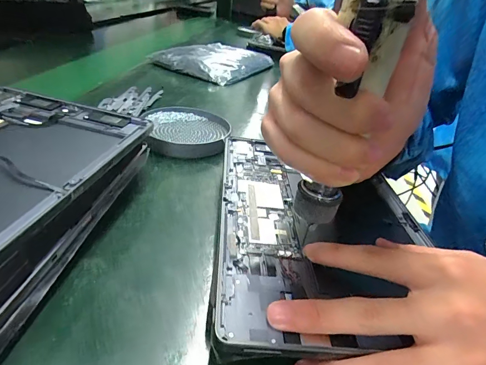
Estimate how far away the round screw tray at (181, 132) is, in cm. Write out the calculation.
Opposite edges: (150, 132), (231, 132)
Real span ≈ 10.3 cm
Span in the image = 231 - 150 = 81 px
Focal length ≈ 340 px
Distance from the camera = focal length · real span / span in the image = 340 · 10.3 / 81 = 43.2 cm
